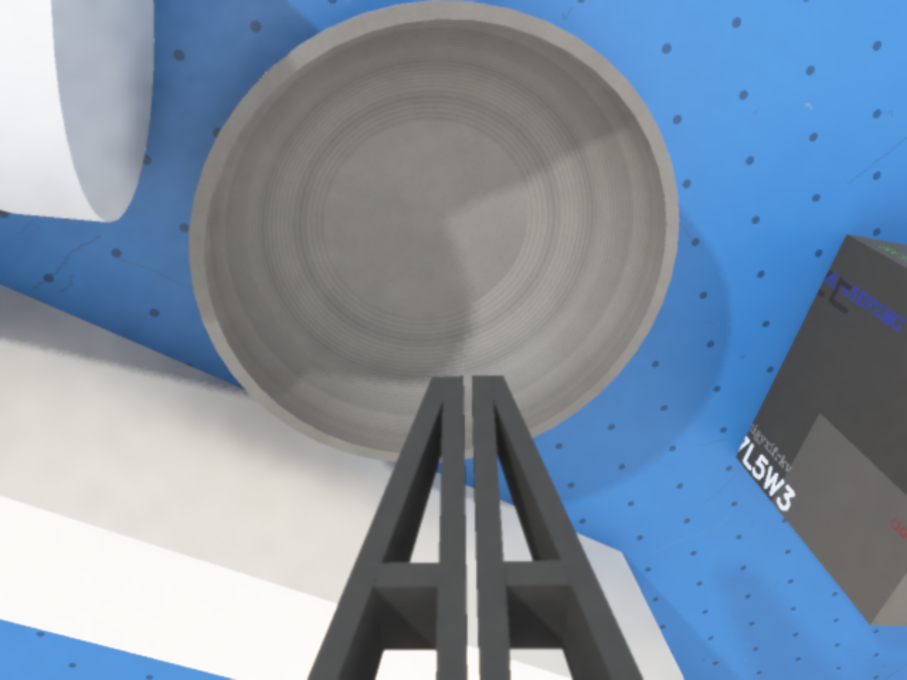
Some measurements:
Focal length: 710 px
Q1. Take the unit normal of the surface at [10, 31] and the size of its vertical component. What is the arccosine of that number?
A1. 5 degrees

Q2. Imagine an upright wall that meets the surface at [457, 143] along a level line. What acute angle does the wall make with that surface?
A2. 90 degrees

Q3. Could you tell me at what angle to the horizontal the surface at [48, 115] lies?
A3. 15 degrees

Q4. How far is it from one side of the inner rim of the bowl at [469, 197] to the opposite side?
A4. 10 centimetres

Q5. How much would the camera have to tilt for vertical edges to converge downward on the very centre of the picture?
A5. 31 degrees

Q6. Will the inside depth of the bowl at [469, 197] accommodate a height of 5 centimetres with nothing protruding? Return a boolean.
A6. False

